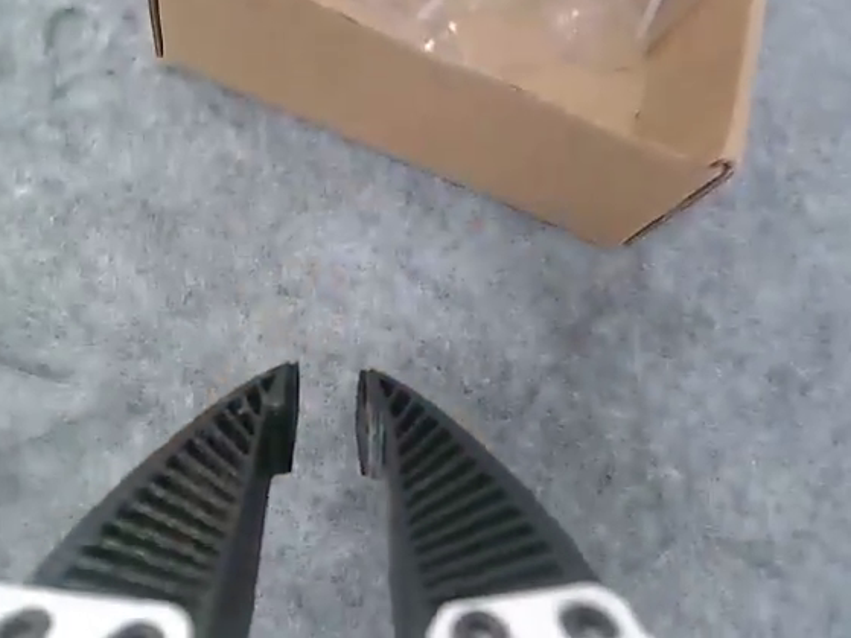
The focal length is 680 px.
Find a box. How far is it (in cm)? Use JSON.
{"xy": [395, 95], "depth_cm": 18.9}
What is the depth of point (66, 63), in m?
0.210
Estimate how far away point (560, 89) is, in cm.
23.6
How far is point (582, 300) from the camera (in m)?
0.205
